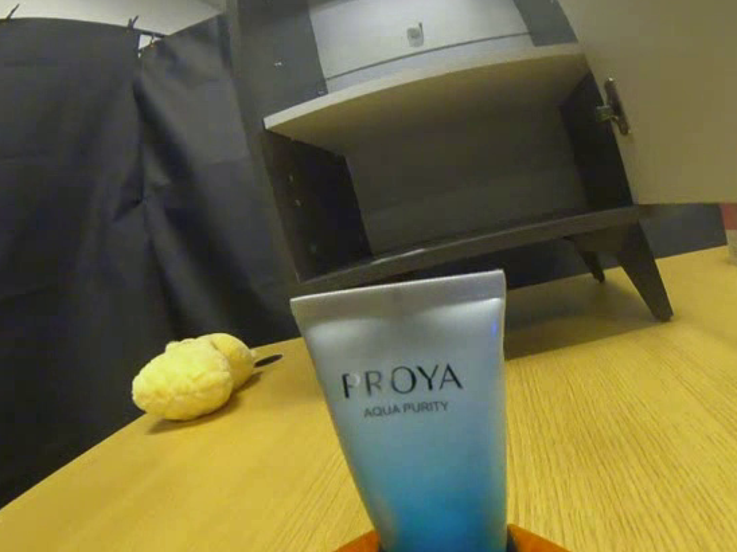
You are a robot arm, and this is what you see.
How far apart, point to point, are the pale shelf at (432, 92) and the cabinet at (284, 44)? about 0.297 m
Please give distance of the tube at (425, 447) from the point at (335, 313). about 0.039 m
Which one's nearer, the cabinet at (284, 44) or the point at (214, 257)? the cabinet at (284, 44)
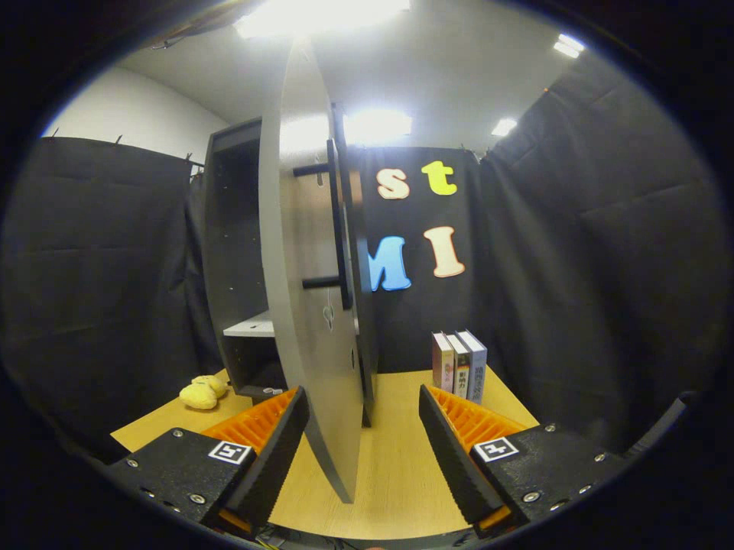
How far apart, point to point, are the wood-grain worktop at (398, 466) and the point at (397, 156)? about 1.560 m
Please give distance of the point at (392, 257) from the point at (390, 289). about 0.180 m
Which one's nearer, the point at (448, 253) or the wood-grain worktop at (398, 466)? the wood-grain worktop at (398, 466)
